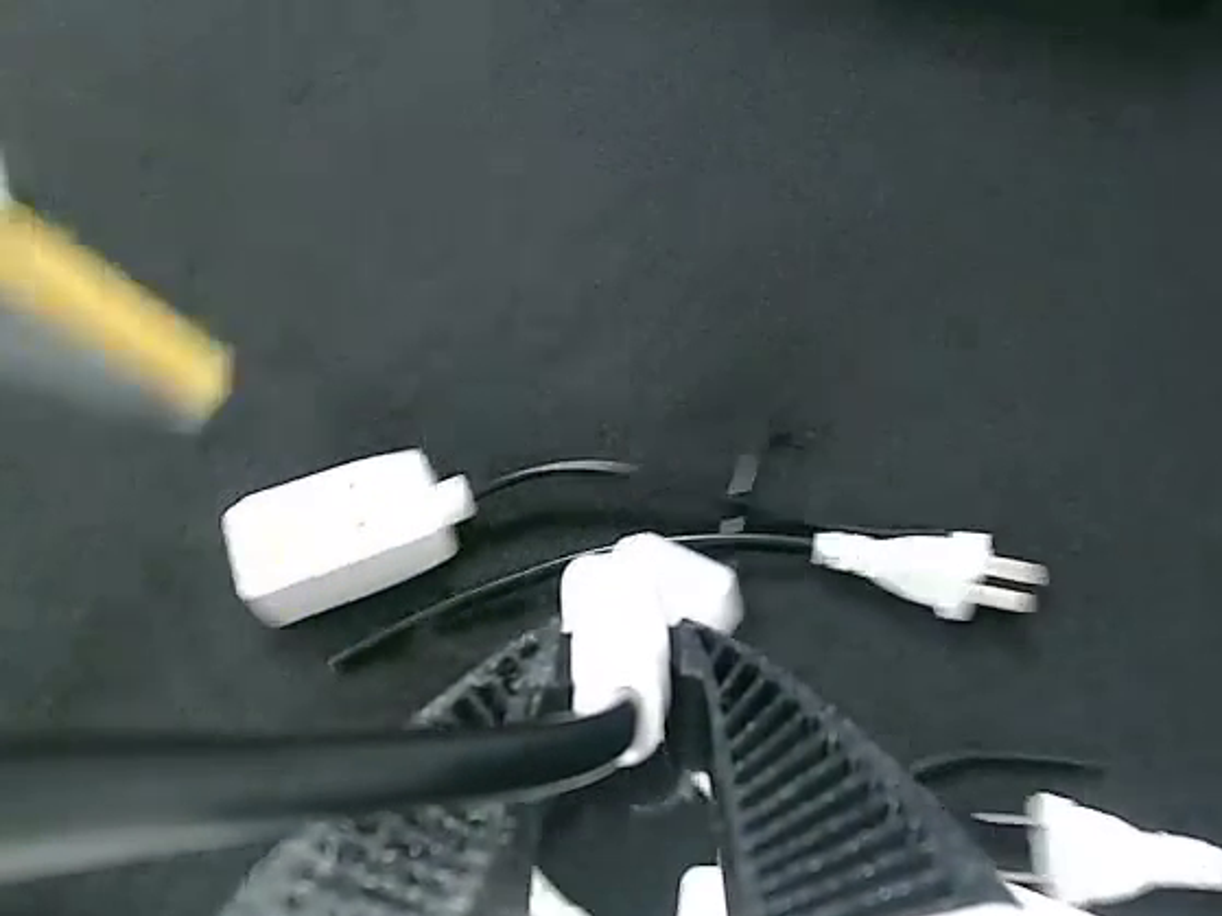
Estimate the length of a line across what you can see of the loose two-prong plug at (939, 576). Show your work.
Physical span ≈ 5.2 cm
Edge pixels: (853, 576), (1046, 576)
Span in the image = 1046 − 853 = 193 px
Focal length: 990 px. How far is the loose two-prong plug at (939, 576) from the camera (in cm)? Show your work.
Distance = focal length × physical span ÷ span in the image = 990 × 5.2 ÷ 193 = 26.7 cm
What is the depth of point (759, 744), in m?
0.110
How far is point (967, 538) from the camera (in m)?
0.255
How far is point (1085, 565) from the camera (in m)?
0.265
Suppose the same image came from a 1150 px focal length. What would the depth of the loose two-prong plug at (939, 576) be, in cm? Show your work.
Distance = focal length × physical span ÷ span in the image = 1150 × 5.2 ÷ 193 = 31.0 cm
